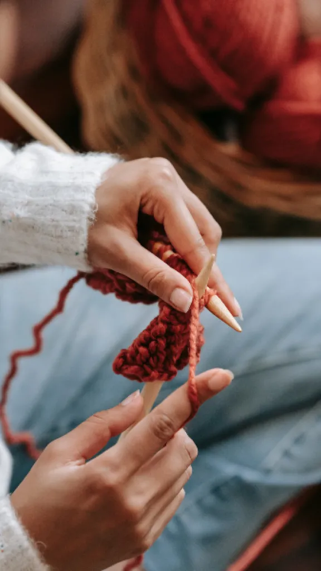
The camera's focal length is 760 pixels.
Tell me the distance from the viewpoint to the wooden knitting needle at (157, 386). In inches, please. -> That's 18.9 inches.
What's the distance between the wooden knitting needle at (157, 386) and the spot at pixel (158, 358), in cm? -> The distance is about 2.1 centimetres.
